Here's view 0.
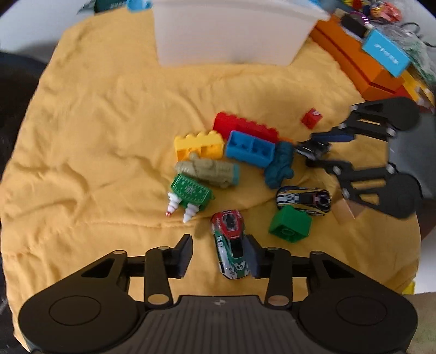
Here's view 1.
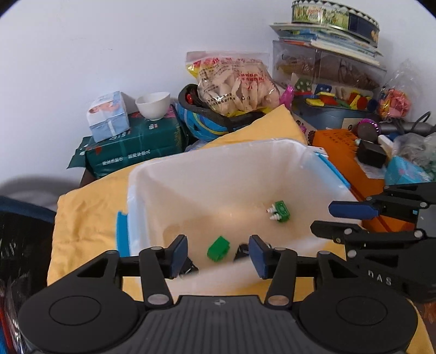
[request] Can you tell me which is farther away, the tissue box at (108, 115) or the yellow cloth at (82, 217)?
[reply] the tissue box
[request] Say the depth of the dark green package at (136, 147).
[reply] 47.1 cm
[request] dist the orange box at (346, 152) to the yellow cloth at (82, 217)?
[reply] 58.0 cm
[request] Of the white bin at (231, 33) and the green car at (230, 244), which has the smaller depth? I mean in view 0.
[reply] the green car
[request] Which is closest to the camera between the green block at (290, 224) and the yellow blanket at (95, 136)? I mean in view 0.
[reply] the green block
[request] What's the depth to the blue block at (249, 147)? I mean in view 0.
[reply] 20.9 cm
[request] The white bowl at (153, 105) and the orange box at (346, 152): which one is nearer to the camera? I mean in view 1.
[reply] the orange box
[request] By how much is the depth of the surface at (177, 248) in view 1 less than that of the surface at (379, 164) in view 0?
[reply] 14.0 cm
